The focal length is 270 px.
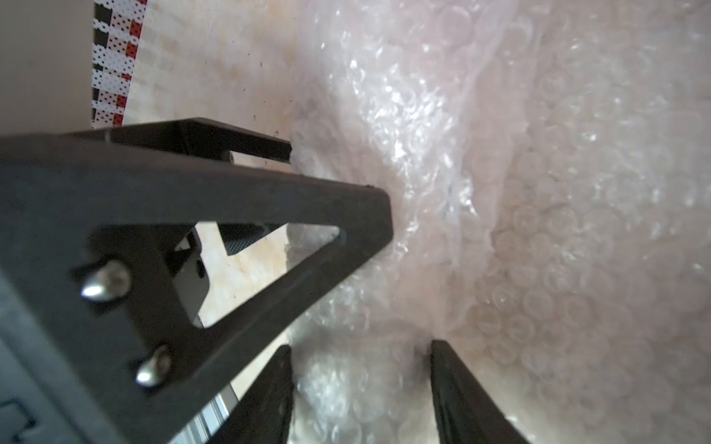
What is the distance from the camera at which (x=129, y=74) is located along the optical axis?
1.424ft

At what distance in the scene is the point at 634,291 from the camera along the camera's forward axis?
0.291 feet

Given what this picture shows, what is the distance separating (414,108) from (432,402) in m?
0.09

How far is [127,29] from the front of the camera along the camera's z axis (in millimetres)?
405

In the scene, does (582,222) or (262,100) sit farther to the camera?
(262,100)

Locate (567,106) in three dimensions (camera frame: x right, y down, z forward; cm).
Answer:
(8.0, -4.1, 9.8)

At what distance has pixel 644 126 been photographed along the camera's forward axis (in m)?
0.09

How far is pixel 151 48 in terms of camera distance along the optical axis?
35.5cm

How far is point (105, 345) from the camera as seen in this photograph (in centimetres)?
5.6

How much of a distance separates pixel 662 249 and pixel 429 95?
0.09 metres

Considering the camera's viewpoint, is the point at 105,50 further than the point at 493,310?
Yes

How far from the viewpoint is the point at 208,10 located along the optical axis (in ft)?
0.86

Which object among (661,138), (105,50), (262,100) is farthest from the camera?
(105,50)

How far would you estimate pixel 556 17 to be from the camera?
0.322 ft

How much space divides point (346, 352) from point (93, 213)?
7.3cm

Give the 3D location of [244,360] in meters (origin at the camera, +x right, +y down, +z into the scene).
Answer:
(-0.030, 0.035, 0.073)

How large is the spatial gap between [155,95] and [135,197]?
15.33 inches

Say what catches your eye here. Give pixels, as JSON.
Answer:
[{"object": "wrap", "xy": [429, 172]}]
